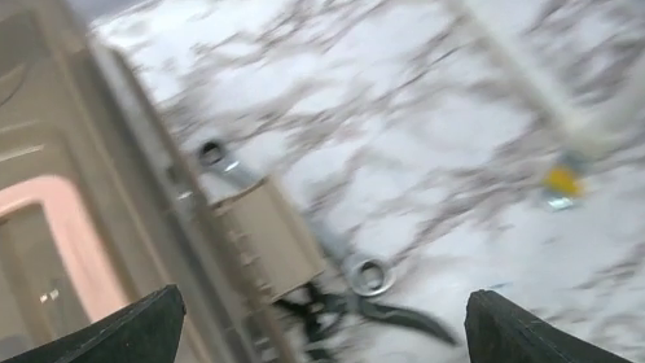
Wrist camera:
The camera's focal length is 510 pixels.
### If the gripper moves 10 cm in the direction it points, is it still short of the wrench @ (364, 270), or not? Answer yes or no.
yes

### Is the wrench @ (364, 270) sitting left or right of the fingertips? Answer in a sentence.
To center on the wrench @ (364, 270), the arm must translate right.

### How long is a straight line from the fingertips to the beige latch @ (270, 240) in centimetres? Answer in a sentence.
The beige latch @ (270, 240) sits 23.9 cm from the gripper's fingertips.

